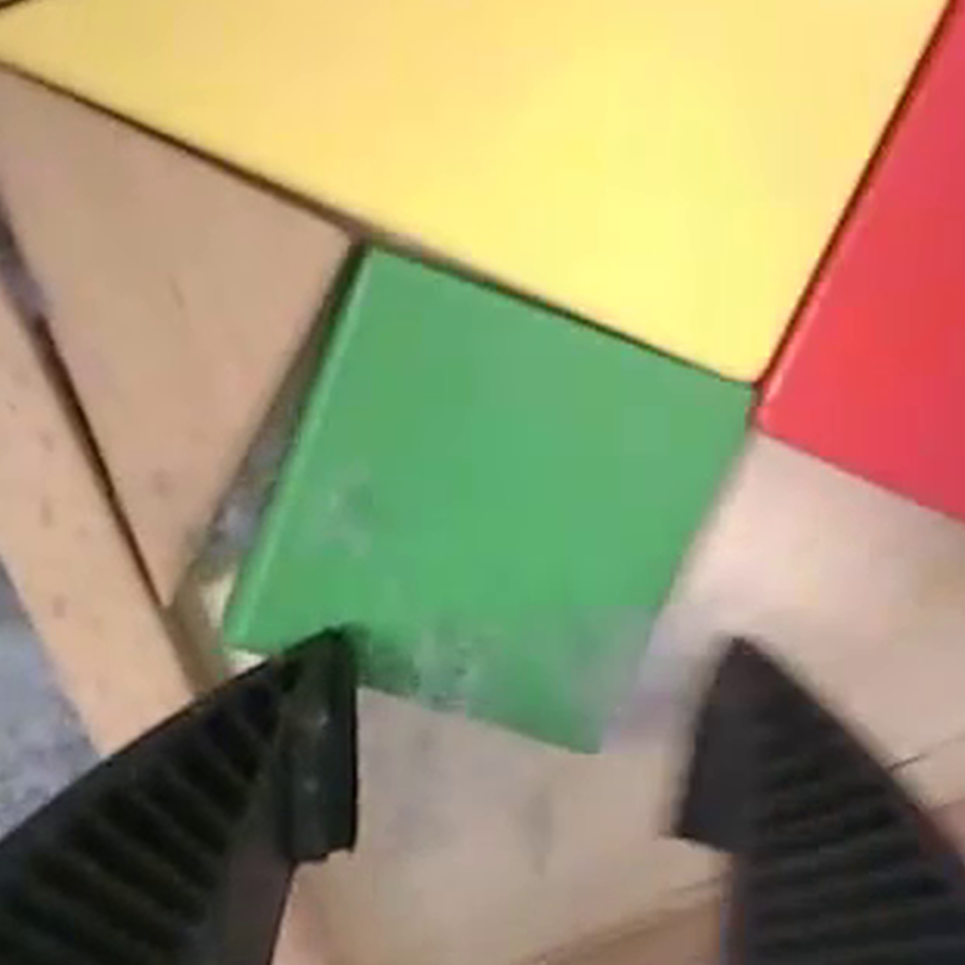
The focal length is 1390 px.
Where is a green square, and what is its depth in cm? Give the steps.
Location: (501, 488)
Endpoints: (280, 442), (667, 595)
Apparent span = √((667 − 280)² + (595 − 442)²) = 416 px
Actual span ≈ 3.7 cm
Depth = focal length × actual span ÷ apparent span = 1390 × 3.7 ÷ 416 = 12.4 cm
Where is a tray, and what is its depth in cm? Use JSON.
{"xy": [1, 395], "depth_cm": 11.2}
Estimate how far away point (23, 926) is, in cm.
9.1
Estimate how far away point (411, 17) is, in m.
0.108
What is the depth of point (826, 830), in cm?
10.2
